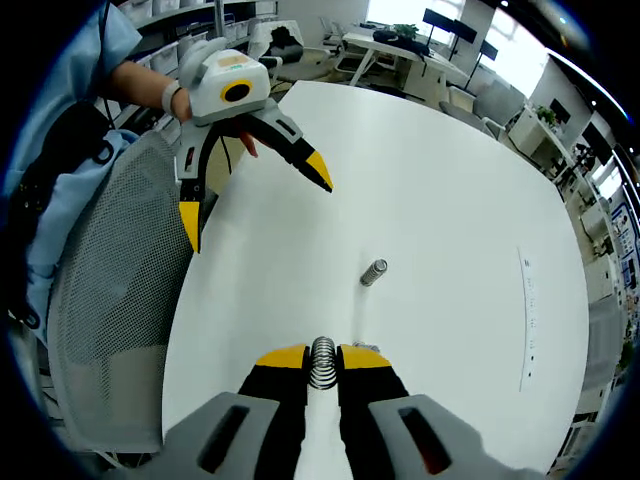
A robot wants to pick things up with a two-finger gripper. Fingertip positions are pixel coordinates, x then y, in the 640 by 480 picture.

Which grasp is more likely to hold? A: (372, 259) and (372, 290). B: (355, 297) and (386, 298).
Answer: A

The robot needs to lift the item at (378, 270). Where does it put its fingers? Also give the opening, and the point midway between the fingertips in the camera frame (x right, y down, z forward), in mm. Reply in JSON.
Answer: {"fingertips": [[356, 273], [386, 276]], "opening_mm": 36, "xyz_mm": [54, 33, 231]}

